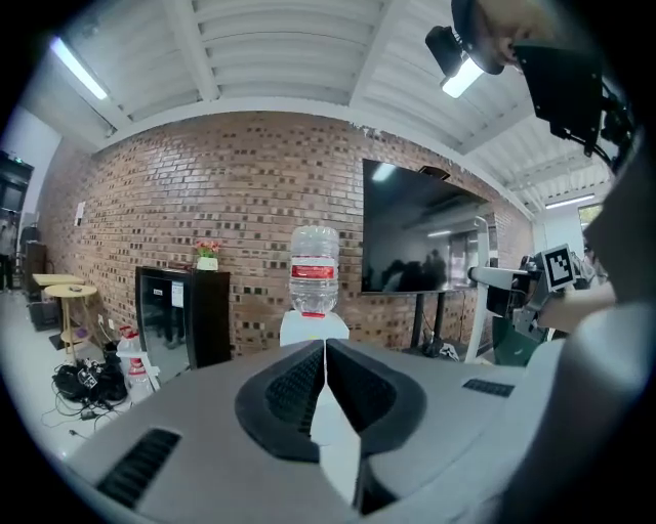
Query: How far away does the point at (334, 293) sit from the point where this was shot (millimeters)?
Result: 745mm, roughly.
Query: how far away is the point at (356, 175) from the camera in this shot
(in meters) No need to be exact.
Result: It's roughly 1.17m from the lens.
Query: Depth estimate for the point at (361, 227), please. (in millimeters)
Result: 1153mm from the camera.
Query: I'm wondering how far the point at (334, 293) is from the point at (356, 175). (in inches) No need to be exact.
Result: I'd say 38in.
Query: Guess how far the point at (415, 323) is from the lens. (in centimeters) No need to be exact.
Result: Depth: 93cm.
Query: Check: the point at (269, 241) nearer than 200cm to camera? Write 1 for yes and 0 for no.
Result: 1
